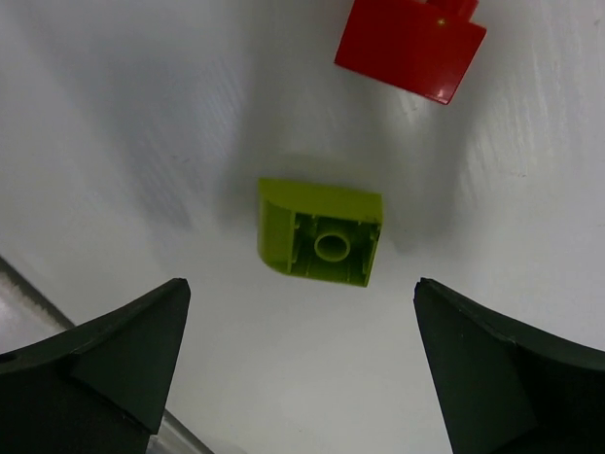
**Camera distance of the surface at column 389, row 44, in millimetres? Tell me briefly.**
Roughly 92 millimetres.

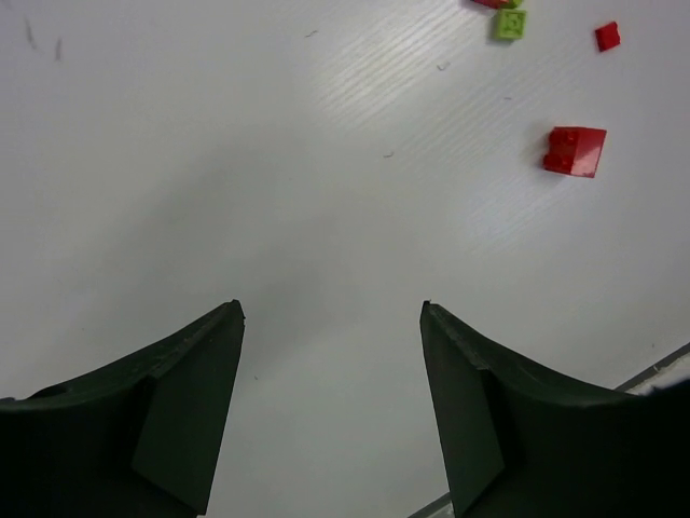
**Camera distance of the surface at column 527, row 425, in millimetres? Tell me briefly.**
Roughly 63 millimetres.

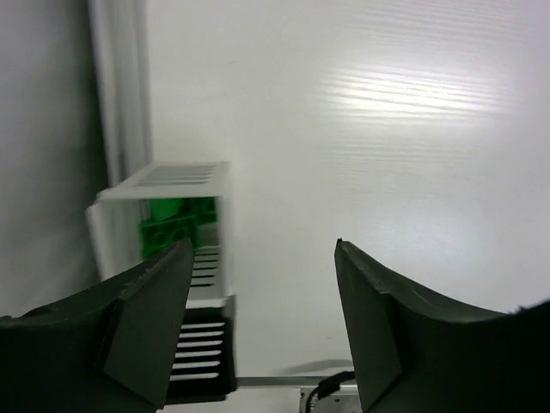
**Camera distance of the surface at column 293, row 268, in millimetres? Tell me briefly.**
Roughly 343 millimetres.

